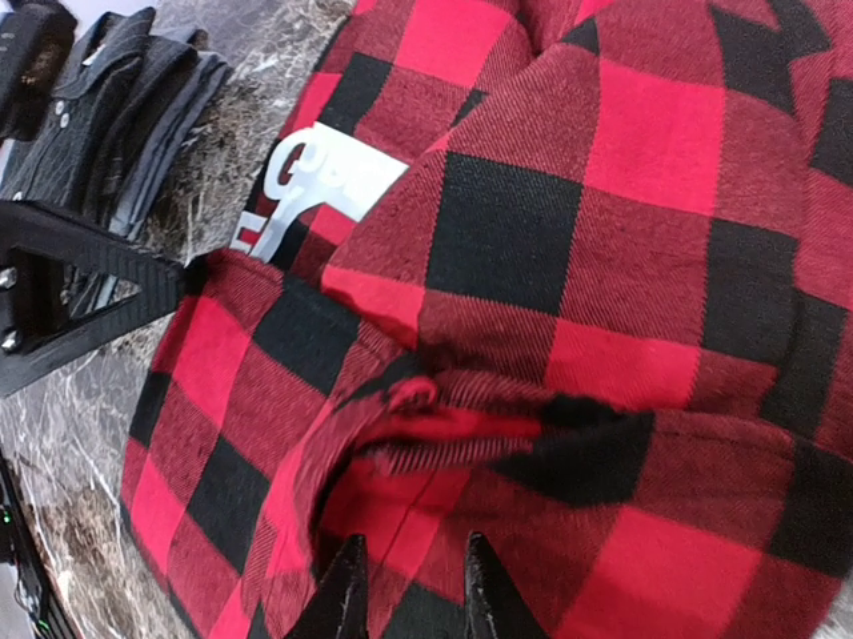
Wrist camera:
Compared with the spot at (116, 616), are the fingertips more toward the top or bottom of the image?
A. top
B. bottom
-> A
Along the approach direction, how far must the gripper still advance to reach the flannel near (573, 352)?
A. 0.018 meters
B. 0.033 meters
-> B
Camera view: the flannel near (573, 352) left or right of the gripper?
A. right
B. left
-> A
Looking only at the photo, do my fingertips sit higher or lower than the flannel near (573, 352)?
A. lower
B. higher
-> A
